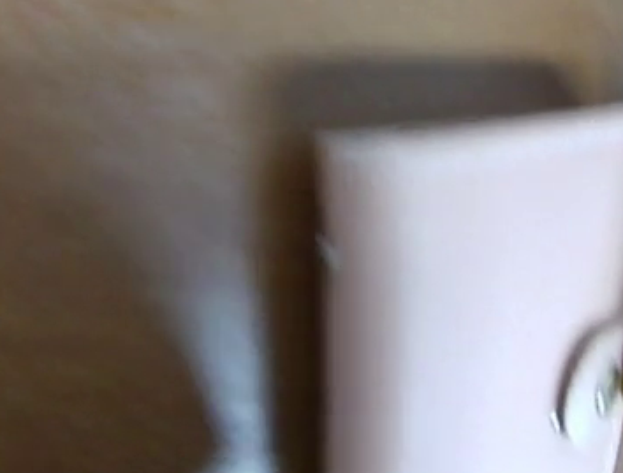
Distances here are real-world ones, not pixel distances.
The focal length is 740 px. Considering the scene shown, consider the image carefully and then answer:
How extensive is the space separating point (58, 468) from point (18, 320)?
2.3cm

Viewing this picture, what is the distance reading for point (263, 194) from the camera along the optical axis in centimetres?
10.8

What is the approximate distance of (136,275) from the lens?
99mm

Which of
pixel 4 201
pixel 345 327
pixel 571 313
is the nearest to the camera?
pixel 4 201

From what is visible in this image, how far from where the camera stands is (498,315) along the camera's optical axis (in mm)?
118

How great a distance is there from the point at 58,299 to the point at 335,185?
0.136ft

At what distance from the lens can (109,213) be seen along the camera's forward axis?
0.095m

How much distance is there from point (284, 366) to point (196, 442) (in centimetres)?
1.8

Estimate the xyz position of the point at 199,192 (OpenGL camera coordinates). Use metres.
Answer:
(-0.015, 0.006, -0.102)

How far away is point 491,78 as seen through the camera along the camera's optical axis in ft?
0.432

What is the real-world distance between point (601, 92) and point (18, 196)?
12.3cm

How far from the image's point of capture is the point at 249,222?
107mm

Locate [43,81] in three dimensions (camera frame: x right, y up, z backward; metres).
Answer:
(-0.034, 0.019, -0.088)

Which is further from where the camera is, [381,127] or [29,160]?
[381,127]

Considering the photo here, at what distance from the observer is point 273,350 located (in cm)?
11.2

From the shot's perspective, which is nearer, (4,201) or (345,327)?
(4,201)

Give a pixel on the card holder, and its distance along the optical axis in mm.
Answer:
(477, 305), 115 mm

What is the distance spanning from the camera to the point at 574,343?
131mm
